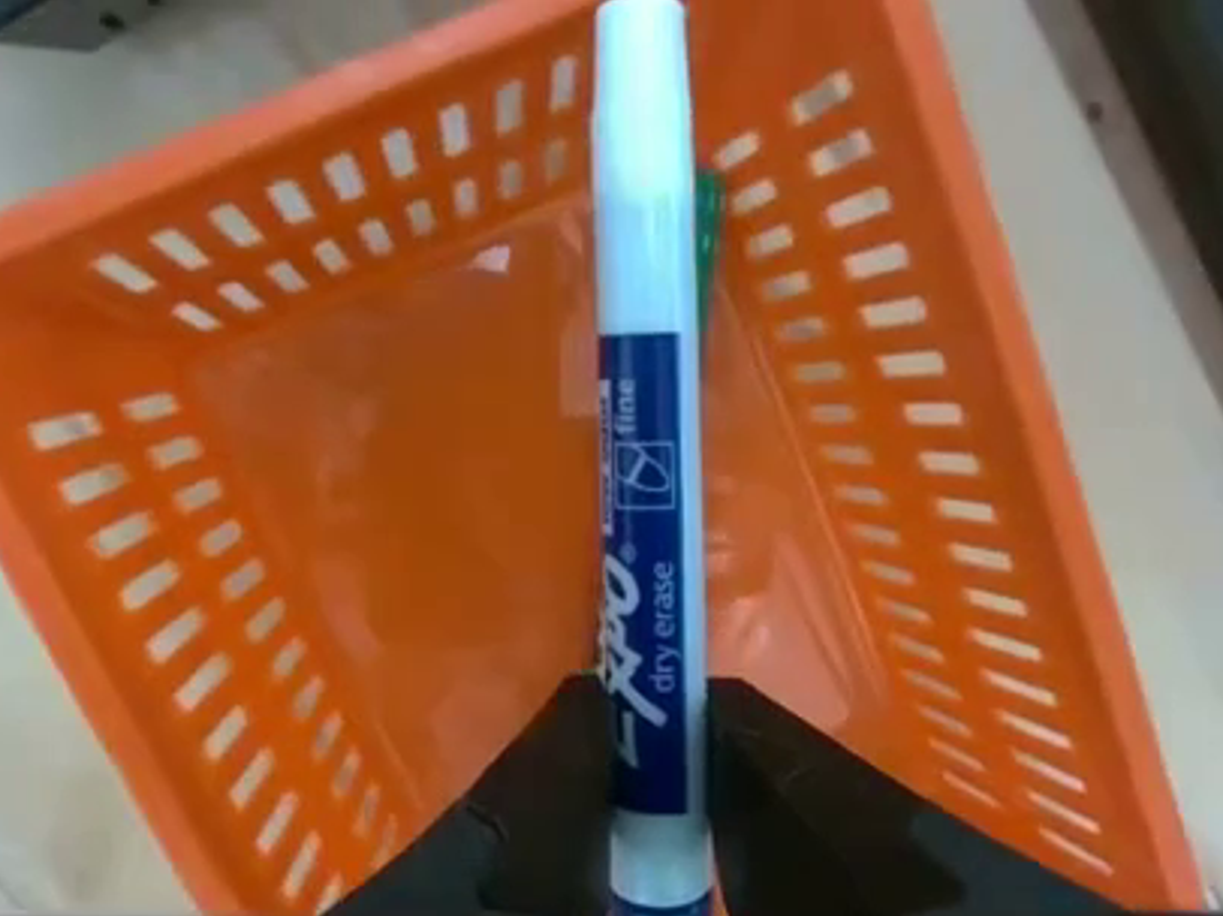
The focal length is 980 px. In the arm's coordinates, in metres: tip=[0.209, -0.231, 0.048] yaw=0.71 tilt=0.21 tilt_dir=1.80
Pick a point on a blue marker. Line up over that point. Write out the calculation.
Blue marker: at (640, 447)
Spot straight below the gripper: (656, 706)
Offset right in the picture ≈ -0.004 m
Offset up in the picture ≈ 0.030 m
Picture right, in the arm's axes = (cos(yaw), sin(yaw)) = (cos(0.71), sin(0.71)) = (0.758, 0.652)
Picture up, in the arm's axes = (-sin(yaw), cos(yaw)) = (-0.652, 0.758)
Move = offset right · picture right + offset up · picture up = -0.004 · (0.758, 0.652) + 0.030 · (-0.652, 0.758) = (-0.023, 0.020) m
Target = tip + move = (0.209, -0.231) + (-0.023, 0.020) = (0.186, -0.211) m
Distance to move = √((-0.023)² + 0.020²) = 0.030 m
Already lined up (within 0.02 m)? 0.030 ≥ 0.02, so no
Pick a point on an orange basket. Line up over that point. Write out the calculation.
Orange basket: at (170, 537)
Spot straight below the gripper: (656, 706)
Offset right in the picture ≈ -0.060 m
Offset up in the picture ≈ 0.015 m
Picture right, in the arm's axes = (cos(yaw), sin(yaw)) = (cos(0.71), sin(0.71)) = (0.758, 0.652)
Picture up, in the arm's axes = (-sin(yaw), cos(yaw)) = (-0.652, 0.758)
Move = offset right · picture right + offset up · picture up = -0.060 · (0.758, 0.652) + 0.015 · (-0.652, 0.758) = (-0.055, -0.028) m
Target = tip + move = (0.209, -0.231) + (-0.055, -0.028) = (0.154, -0.259) m
Distance to move = √((-0.055)² + (-0.028)²) = 0.062 m
Already lined up (within 0.02 m)? 0.062 ≥ 0.02, so no
